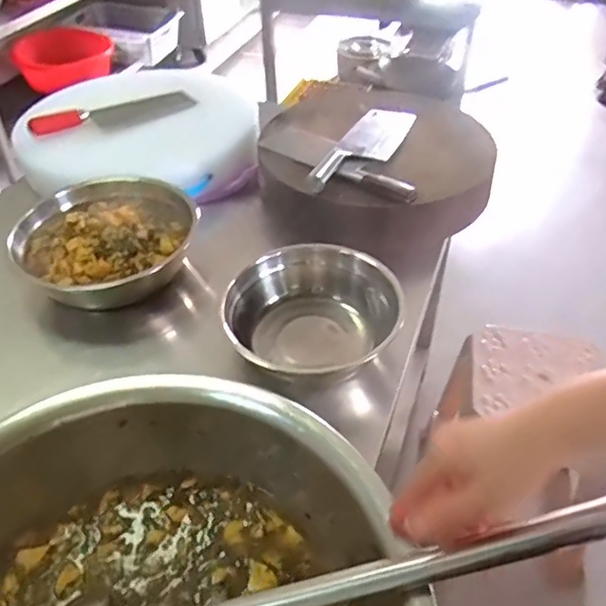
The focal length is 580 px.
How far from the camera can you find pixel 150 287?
0.891 meters

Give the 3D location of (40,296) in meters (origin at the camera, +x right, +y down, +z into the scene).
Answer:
(-0.368, -0.010, 0.815)

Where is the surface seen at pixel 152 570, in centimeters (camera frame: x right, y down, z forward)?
(-13.3, 23.7, 51.5)

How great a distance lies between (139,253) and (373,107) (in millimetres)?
542

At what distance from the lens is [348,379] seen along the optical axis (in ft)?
2.490

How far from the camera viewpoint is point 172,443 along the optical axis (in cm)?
57.6

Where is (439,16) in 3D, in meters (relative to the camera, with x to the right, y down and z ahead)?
(0.477, -1.000, 2.030)

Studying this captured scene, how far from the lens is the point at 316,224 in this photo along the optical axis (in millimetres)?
1018

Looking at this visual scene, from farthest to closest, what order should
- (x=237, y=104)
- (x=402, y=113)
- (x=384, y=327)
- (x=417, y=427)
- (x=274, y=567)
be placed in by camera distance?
1. (x=417, y=427)
2. (x=237, y=104)
3. (x=402, y=113)
4. (x=384, y=327)
5. (x=274, y=567)

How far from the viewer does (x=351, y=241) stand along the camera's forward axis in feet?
3.335

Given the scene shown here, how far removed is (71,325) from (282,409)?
44.5 centimetres

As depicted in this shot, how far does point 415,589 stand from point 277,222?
2.396 ft

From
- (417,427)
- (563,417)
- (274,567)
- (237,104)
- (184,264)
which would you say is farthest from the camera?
(417,427)

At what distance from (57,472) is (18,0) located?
2.375m

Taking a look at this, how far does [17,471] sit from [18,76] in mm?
2472

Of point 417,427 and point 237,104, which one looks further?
point 417,427

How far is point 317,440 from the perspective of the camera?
1.664 feet

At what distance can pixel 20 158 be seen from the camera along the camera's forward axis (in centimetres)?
102.6

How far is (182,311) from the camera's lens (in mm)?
948

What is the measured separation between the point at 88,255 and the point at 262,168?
0.321 metres

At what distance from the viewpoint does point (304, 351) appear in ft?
2.517

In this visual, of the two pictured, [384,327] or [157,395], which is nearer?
[157,395]

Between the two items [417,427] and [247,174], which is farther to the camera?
[417,427]
